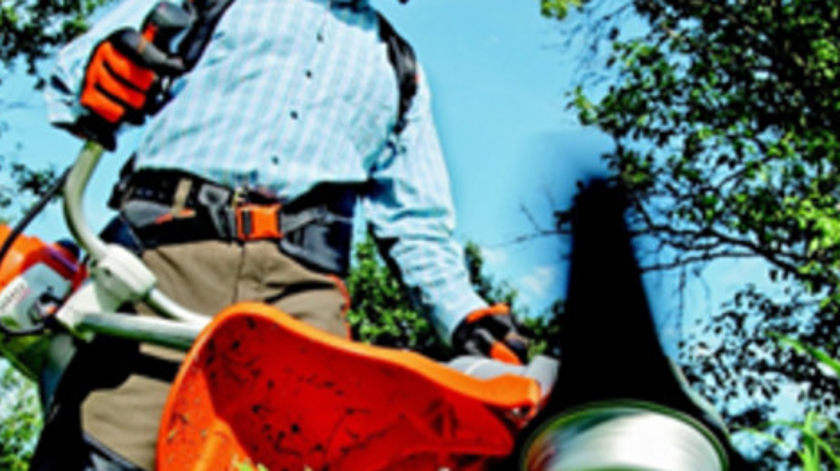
1. Give the depth of the man at (250, 184) relative to the camera.
1.94 m.
2. If you measured straight from the orange glove at (116, 87) to the blue checkered shirt at (299, 114) with a ruler, what would you get?
0.38 m.
3. which one closer to camera, the orange glove at (116, 87) or the point at (209, 110)?
The orange glove at (116, 87).
4. How far from the camera would you say the blue checkered shirt at (299, 114) is?
2.00 m.
5. If you measured straight from the man at (250, 184) to the point at (126, 54) with a ruler, what would you get?
0.31 m.
6. Tell me the distance from the viewpoint to the point at (67, 373).
1.81 m.
7. depth check: the point at (617, 254) vs the point at (126, 54), which is farther
The point at (126, 54).
